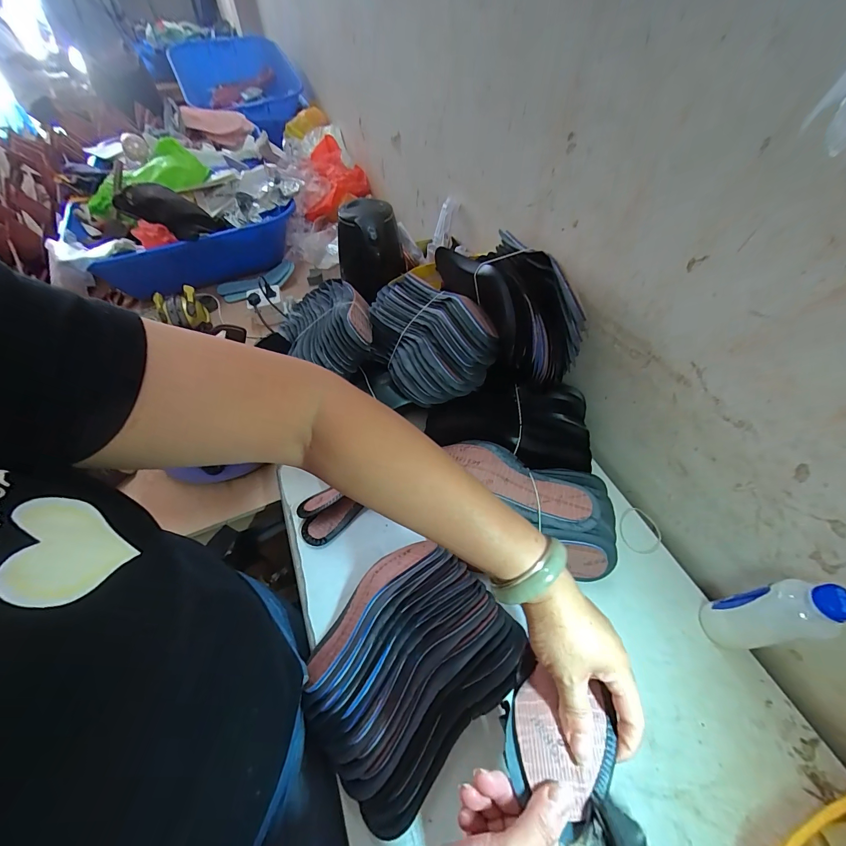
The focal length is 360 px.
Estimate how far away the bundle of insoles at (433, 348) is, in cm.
60.8
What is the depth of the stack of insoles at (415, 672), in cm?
42.7
